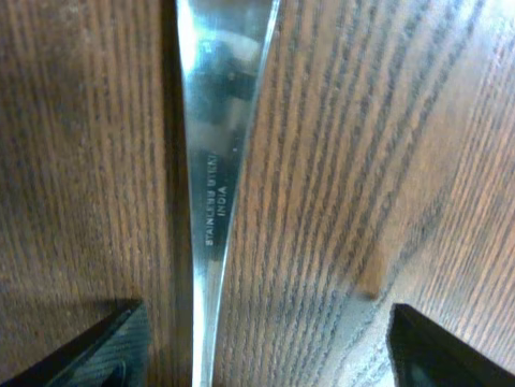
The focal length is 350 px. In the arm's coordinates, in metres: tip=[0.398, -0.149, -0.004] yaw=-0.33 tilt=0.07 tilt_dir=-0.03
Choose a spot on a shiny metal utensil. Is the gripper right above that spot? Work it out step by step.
Shiny metal utensil: pixel (225, 26)
Where the gripper would land: (262, 307)
Error right in the picture ≈ -0.008 m
Error up in the picture ≈ 0.072 m
Picture right, in the arm's axes = (cos(yaw), sin(yaw)) = (cos(-0.33), sin(-0.33)) = (0.946, -0.324)
Picture up, in the arm's axes = (-sin(yaw), cos(yaw)) = (0.324, 0.946)
Move = error right × picture right + error up × picture up = -0.008 × (0.946, -0.324) + 0.072 × (0.324, 0.946) = (0.016, 0.071) m
Goal = tip + move = (0.398, -0.149) + (0.016, 0.071) = (0.414, -0.078) m
Distance to move = √(0.016² + 0.071²) = 0.073 m
Lined up (within 0.02 m)? 0.073 ≥ 0.02, so no
